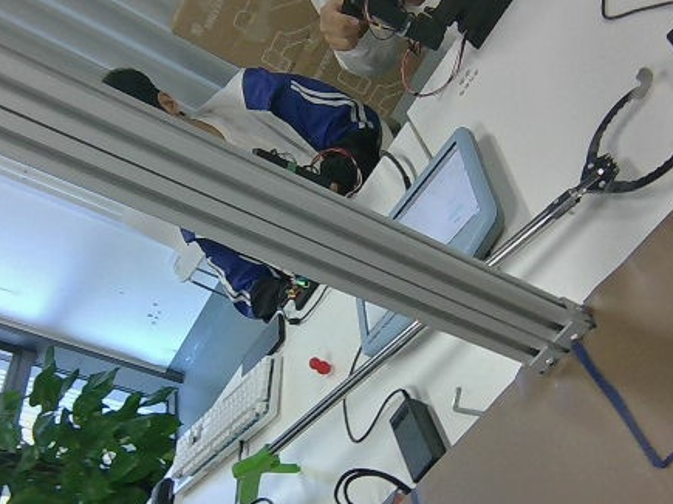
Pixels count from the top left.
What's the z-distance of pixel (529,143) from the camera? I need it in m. Depth: 0.916m.
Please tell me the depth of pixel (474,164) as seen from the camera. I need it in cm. Looks like 94.4cm.
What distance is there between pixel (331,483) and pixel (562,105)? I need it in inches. About 23.5in, straight-line.
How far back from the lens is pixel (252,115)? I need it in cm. About 160.8cm from the camera.
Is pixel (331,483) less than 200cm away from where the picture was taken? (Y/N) Y
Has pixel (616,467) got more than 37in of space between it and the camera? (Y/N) N
